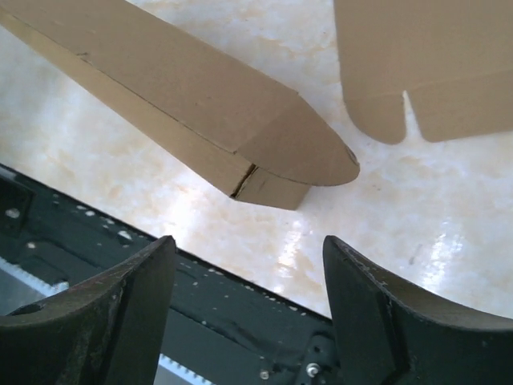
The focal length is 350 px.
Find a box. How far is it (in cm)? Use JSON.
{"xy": [226, 118], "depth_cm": 17.2}
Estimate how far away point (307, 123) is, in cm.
18.3
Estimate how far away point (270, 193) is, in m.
0.258
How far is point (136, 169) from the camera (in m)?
0.432
